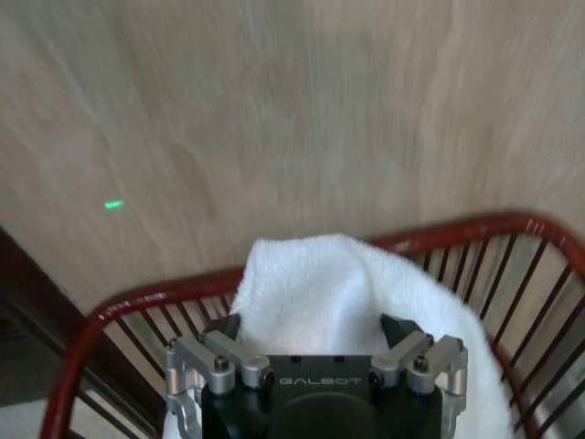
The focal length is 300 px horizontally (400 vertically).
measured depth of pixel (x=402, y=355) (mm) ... 134
